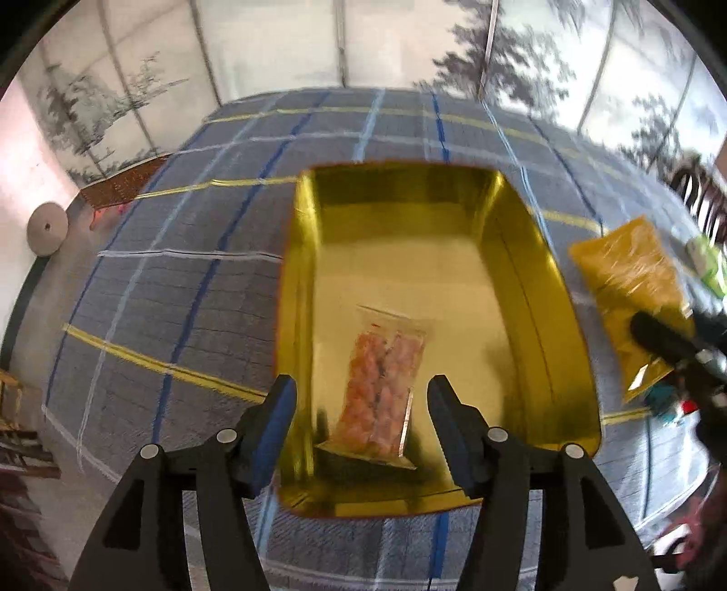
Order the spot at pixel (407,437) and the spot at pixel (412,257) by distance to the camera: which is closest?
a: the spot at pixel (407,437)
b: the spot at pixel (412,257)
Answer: a
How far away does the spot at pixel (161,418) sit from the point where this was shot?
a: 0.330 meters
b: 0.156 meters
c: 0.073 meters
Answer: b
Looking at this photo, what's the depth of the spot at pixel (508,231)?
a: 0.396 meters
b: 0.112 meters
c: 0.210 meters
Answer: c
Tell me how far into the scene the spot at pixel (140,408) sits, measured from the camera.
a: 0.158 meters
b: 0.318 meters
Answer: a
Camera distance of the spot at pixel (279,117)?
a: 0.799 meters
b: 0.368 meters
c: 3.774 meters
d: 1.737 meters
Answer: b
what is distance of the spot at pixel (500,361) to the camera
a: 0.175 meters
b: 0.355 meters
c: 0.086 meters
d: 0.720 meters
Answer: a
